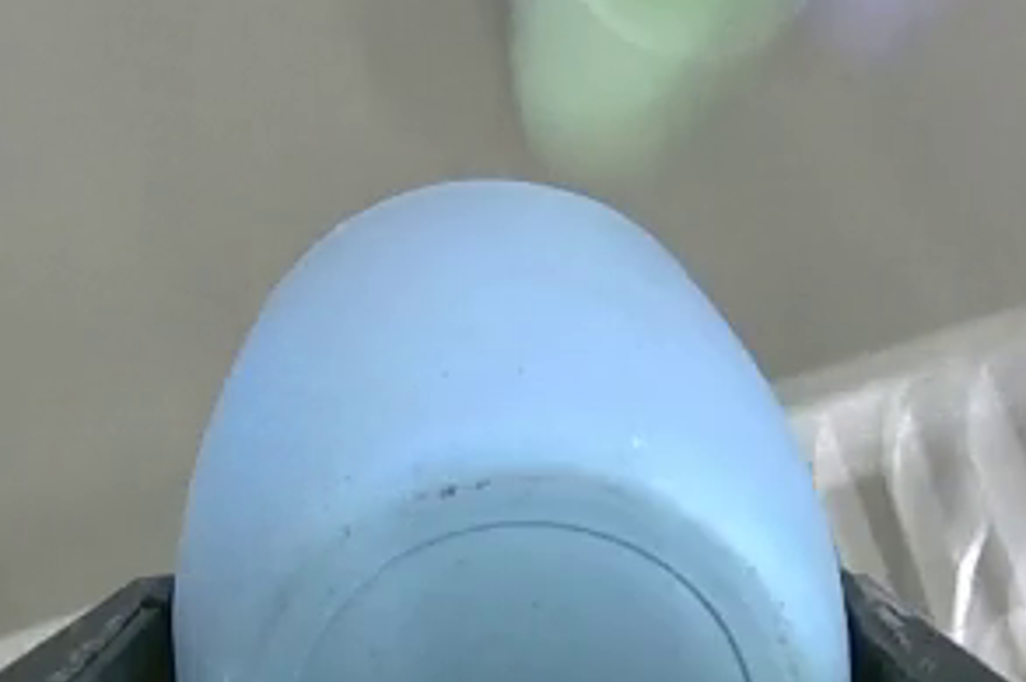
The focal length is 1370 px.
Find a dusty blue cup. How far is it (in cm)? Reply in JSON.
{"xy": [513, 610], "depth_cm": 10.6}
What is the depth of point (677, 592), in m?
0.107
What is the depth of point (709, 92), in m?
0.551
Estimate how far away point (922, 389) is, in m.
0.530
